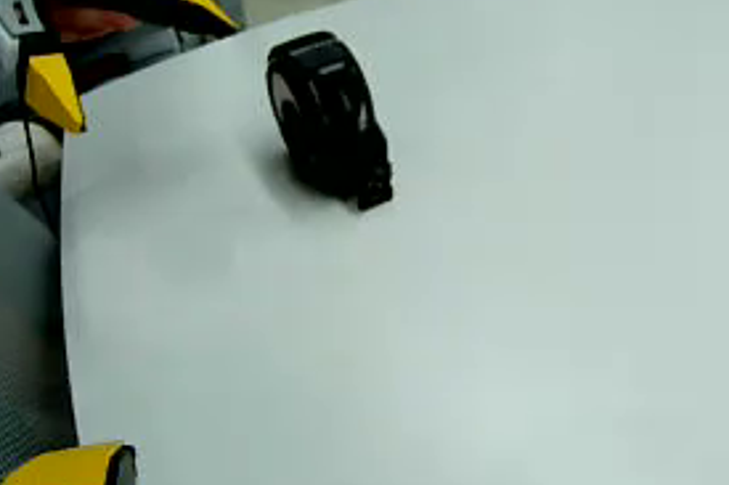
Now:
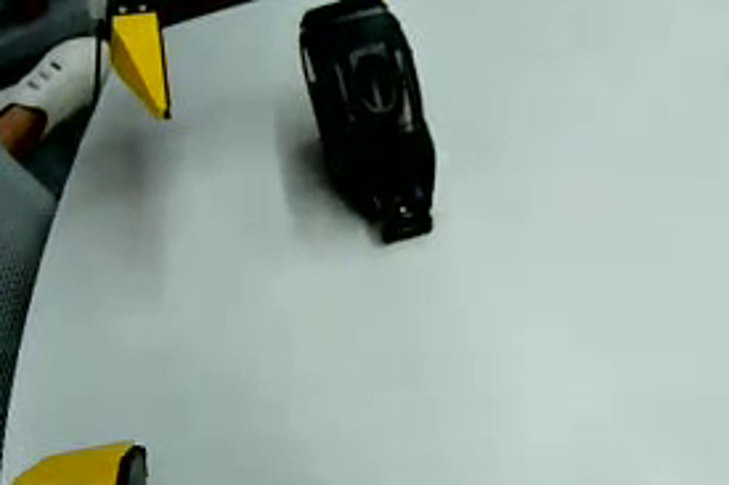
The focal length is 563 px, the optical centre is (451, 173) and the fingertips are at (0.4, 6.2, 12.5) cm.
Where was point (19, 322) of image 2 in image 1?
[52, 342]
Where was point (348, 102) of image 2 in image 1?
[322, 107]
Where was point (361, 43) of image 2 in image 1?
[325, 64]
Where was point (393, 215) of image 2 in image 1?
[363, 190]
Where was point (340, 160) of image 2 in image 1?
[312, 157]
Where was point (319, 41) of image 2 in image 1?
[289, 67]
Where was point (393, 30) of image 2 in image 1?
[345, 53]
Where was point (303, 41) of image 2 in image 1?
[272, 70]
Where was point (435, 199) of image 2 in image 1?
[388, 179]
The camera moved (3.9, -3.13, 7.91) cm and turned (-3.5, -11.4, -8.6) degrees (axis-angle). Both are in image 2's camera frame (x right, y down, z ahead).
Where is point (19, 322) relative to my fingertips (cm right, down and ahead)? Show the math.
Match in image 1: (52, 342)
Lens distortion: too large to triangulate
Estimated depth ≈ 22.9 cm
Right of the camera ≈ -23.2 cm
Down from the camera ≈ 8.0 cm
Offset = (right, down, depth) - fingertips = (-23.2, 8.0, 22.9) - (0.4, 6.2, 12.5) = (-23.6, 1.8, 10.4) cm
Between the fingers? no
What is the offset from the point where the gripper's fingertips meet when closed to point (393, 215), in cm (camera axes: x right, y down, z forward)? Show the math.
Match in image 1: (363, 190)
Lens distortion: small
Without the rotation = (363, 190) rotated by (3.5, 11.4, 8.6) degrees = (476, 151)
Parallax in x = 476 - 393 = 83 px
Pixels from centre = 476 - 451 = 25 px
Depth = (focal length · move right - pixels from centre · move ahead) / parallax = (563 · 3.9 - 25 · 7.91) / 83 = (2195.7 - 197.75) / 83 = 1997.95 / 83 = 24.1 cm
Right of the camera = (x - centre x) · depth / focal length = (393 - 451) · 24.1 / 563 = -2.5 cm
Down from the camera = (y - centre y) · depth / focal length = (215 - 173) · 24.1 / 563 = 1.8 cm
Offset = (right, down, depth) - fingertips = (-2.5, 1.8, 24.1) - (0.4, 6.2, 12.5) = (-2.9, -4.4, 11.6) cm
Between the fingers? no
